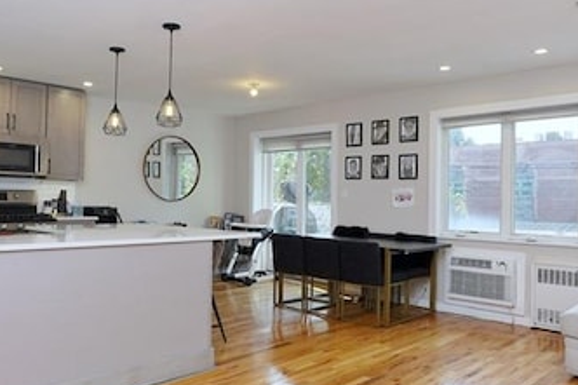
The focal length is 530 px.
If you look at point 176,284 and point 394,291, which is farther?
point 394,291

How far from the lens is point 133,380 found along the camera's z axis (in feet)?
10.7

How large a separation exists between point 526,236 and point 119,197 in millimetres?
4893

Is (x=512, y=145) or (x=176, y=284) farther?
(x=512, y=145)

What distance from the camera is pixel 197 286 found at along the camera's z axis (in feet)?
12.0

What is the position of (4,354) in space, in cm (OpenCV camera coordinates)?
(-150, 85, 273)

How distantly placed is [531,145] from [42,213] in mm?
5274

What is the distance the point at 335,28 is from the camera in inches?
153

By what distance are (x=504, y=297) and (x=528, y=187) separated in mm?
1121

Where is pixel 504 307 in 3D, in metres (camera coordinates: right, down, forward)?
(2.13, 1.14, 5.28)

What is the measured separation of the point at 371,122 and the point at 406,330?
8.63 ft

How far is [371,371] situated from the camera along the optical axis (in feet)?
12.1

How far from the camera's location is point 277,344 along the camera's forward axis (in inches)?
171

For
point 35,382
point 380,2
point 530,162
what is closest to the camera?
point 35,382

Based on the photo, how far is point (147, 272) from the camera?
3.37 metres

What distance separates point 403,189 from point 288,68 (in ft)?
6.60

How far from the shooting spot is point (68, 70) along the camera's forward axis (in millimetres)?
5275

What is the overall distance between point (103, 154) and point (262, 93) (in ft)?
7.31

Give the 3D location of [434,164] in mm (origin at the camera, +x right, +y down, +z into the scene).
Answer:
(1592, -308, 5828)

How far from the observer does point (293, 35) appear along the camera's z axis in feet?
13.3

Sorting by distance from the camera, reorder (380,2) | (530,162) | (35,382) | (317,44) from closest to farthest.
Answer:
(35,382) < (380,2) < (317,44) < (530,162)

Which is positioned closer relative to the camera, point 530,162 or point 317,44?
point 317,44

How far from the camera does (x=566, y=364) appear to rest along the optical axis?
12.2ft
